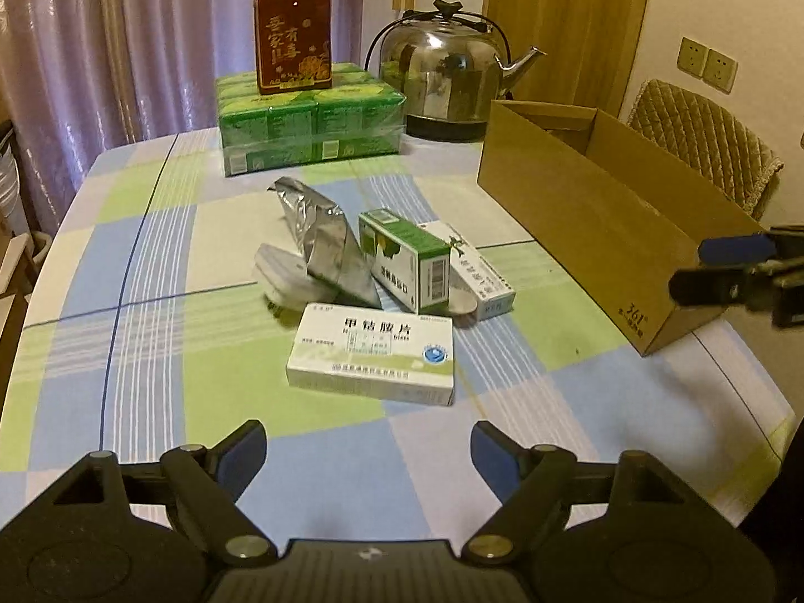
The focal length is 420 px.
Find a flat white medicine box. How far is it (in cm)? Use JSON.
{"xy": [372, 357], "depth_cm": 29.3}
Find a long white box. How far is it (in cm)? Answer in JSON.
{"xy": [481, 268], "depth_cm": 36.6}
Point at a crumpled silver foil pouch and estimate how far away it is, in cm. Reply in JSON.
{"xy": [322, 240], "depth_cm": 32.8}
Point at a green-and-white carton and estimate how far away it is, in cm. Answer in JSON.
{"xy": [408, 259], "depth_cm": 30.9}
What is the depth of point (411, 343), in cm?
30.2
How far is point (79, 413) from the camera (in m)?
0.267
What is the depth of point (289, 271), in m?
0.312
